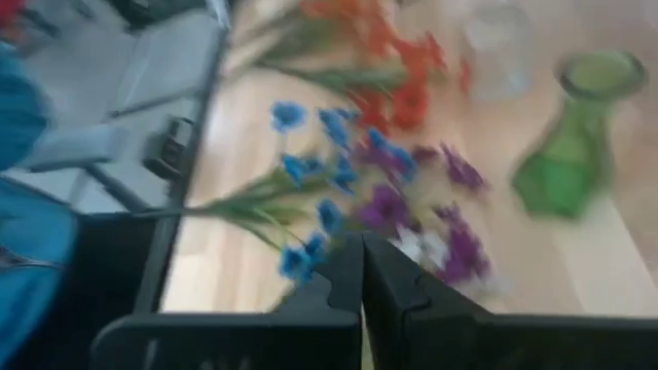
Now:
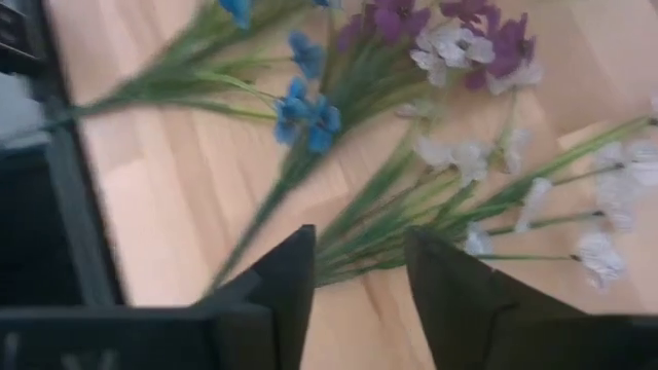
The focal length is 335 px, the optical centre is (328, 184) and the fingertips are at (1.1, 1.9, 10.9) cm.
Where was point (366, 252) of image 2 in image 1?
out of view
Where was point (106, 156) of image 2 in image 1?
[186, 245]
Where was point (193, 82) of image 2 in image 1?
[252, 213]
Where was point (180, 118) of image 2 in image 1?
[236, 236]
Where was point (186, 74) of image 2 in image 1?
[250, 206]
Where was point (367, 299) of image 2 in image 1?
out of view
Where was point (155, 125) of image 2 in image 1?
[221, 234]
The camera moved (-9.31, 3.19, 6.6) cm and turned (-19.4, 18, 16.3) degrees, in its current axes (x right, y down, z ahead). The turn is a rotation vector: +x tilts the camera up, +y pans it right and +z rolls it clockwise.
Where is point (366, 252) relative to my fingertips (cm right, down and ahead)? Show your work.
In image 1: out of view, so can't triangulate
Estimated depth ≈ 23.1 cm
Right of the camera = (x - centre x) * depth / focal length = (366 - 328) * 23.1 / 335 = 2.6 cm
Down from the camera = (y - centre y) * depth / focal length = (252 - 184) * 23.1 / 335 = 4.7 cm
Offset = (right, down, depth) - fingertips = (2.6, 4.7, 23.1) - (1.1, 1.9, 10.9) = (1.5, 2.8, 12.2) cm
Is that point where the fingertips would close? no
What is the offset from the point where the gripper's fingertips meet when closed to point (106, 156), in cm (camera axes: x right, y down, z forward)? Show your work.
In image 1: (186, 245)
Lens distortion: small
With the camera's turn undone = (186, 245) rotated by (19.4, -18, -16.3) degrees = (57, 193)
Shift in x = 57 - 106 = -49 px
Pixels from centre = 57 - 328 = -271 px
Depth = (focal length * move right - pixels from centre * move ahead) / shift = (335 * (-9.31) - (-271) * 6.6) / (-49) = (-3118.85 - (-1788.6)) / (-49) = -1330.25 / (-49) = 27.1 cm
Right of the camera ≈ -18.2 cm
Down from the camera ≈ -2.3 cm
Offset = (right, down, depth) - fingertips = (-18.2, -2.3, 27.1) - (1.1, 1.9, 10.9) = (-19.3, -4.2, 16.2) cm
Is that point where the fingertips would close? no
